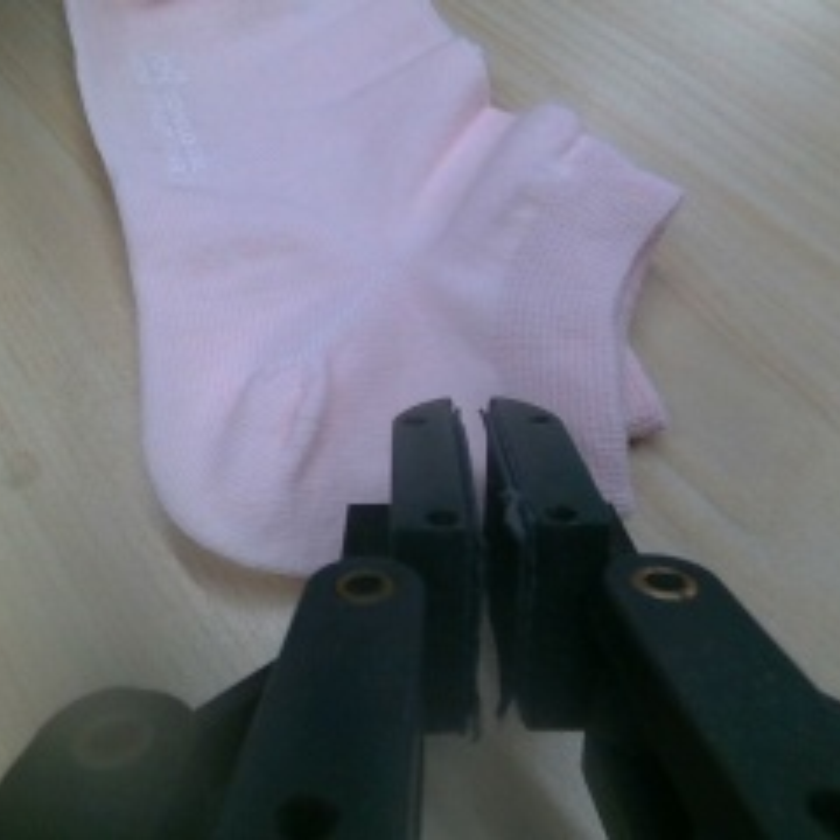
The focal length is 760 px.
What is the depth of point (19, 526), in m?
0.113
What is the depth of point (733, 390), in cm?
12.9
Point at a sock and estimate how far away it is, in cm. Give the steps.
Pixel: (386, 236)
Edges: (138, 295), (676, 199)
Size in the image = √((676 − 138)² + (295 − 199)²) = 546 px
True size ≈ 9.1 cm
Depth = focal length × true size / size in the image = 760 × 9.1 / 546 = 12.7 cm
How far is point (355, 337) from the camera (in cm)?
11.3
